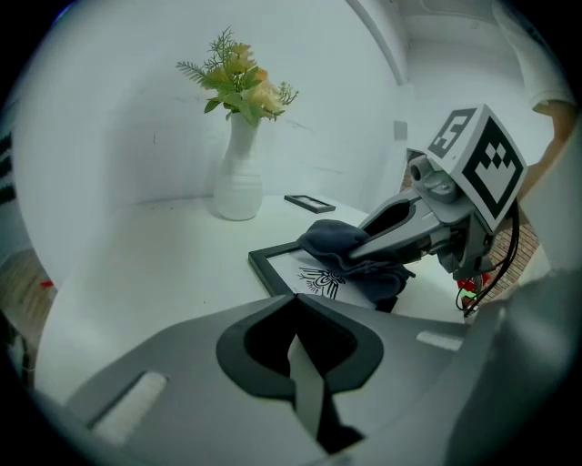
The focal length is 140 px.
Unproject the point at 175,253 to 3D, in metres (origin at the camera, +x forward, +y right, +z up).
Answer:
(0.147, -0.153, -0.030)

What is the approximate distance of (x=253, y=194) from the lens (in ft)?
0.833

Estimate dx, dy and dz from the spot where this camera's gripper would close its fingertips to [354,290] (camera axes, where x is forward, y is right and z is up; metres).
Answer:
(0.032, 0.062, -0.015)

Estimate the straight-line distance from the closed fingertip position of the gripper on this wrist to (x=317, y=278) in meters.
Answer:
0.047

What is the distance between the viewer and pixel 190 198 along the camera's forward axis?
334 mm

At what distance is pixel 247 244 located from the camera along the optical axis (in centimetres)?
20.1

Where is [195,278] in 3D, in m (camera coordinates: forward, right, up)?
(0.124, -0.104, -0.050)

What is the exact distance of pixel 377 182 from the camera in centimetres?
119.0

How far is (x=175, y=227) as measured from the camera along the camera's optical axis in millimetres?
199

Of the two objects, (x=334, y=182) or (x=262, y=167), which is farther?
(x=334, y=182)

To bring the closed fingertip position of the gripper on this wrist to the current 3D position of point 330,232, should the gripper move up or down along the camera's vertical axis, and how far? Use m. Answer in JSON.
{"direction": "up", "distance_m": 0.051}

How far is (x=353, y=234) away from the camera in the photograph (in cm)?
14.7

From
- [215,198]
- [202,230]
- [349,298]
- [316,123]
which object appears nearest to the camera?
[349,298]

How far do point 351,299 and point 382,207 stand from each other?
12.2cm

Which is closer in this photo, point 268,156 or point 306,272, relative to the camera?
point 306,272

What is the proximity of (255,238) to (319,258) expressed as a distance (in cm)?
10.9

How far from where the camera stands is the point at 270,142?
423 mm

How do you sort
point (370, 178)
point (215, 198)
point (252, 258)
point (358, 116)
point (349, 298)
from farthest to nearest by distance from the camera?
1. point (370, 178)
2. point (358, 116)
3. point (215, 198)
4. point (252, 258)
5. point (349, 298)

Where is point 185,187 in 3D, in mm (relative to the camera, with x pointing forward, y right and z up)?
(319, -300, 123)

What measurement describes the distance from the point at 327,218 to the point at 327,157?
0.422 metres

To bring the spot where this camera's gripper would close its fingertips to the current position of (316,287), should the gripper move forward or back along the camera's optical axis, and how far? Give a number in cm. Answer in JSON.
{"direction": "forward", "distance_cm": 3.0}

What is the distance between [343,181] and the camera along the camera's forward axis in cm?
79.4

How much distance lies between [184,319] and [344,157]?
0.889 metres

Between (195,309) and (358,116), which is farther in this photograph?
(358,116)

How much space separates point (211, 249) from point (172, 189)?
0.944ft

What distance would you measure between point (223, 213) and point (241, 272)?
0.154 metres

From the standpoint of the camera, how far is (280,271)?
15.3 cm
